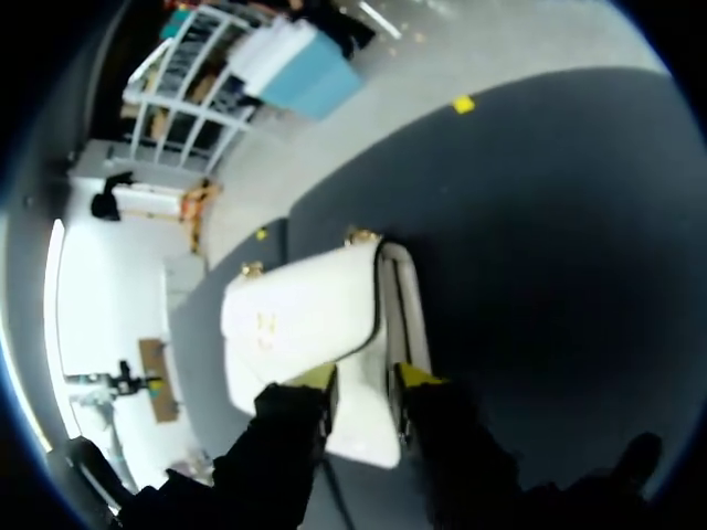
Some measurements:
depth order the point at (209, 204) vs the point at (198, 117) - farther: The point at (209, 204)
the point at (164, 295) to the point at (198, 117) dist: 7.2ft
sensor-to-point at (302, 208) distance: 0.8ft
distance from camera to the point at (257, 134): 6.8ft
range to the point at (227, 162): 8.3ft
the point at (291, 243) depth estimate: 0.8ft
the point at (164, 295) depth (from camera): 6.6ft
